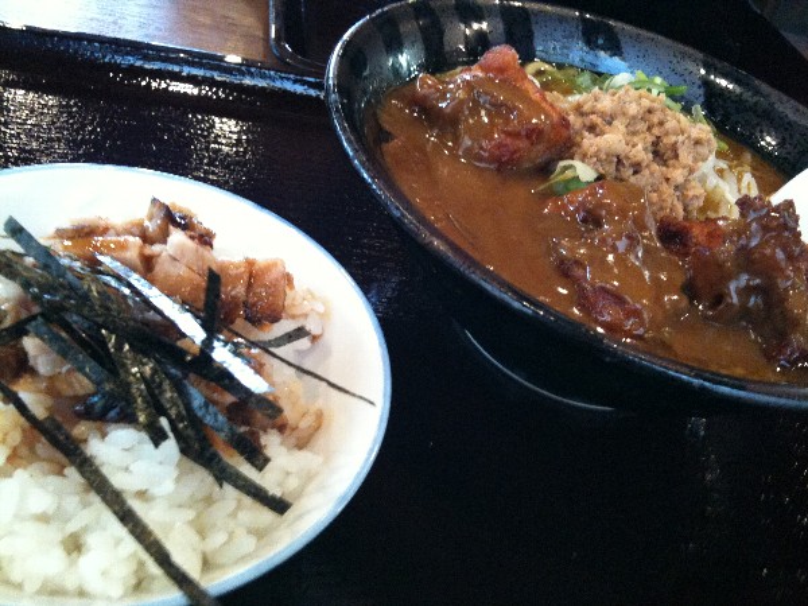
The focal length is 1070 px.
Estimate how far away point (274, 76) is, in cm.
43.0
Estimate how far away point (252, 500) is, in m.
0.29
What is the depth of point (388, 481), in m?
0.32
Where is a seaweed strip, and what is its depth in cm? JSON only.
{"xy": [191, 327], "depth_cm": 29.7}
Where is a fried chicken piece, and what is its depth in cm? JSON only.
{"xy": [494, 113], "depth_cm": 36.9}
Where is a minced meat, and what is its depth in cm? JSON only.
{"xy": [643, 146], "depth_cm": 38.1}
